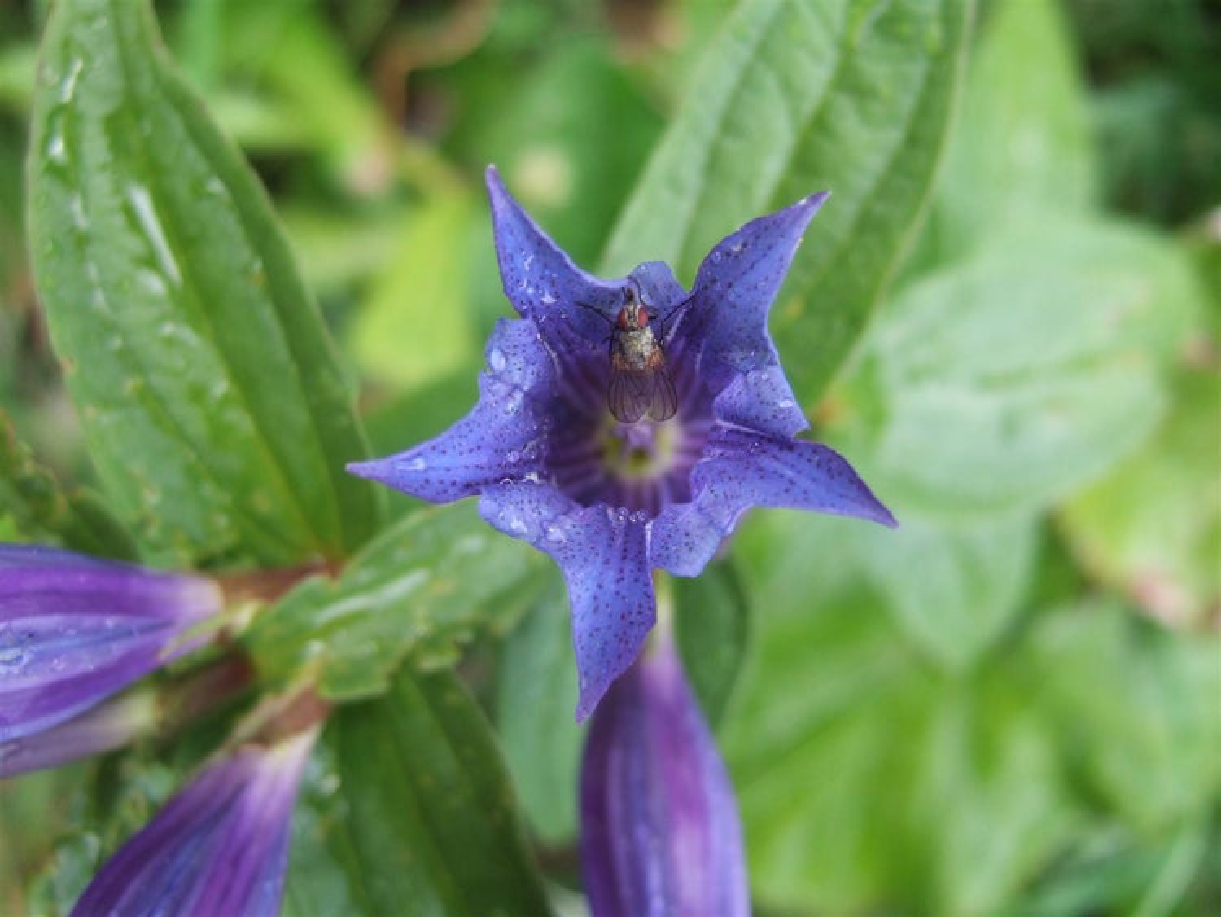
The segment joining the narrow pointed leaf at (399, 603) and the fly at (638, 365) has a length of 1.1 in.
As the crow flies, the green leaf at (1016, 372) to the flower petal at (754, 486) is 3.0 in.
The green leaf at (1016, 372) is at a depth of 7.2 in.
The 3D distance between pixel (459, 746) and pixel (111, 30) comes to 2.2 in.
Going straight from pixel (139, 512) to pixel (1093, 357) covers 3.7 in.
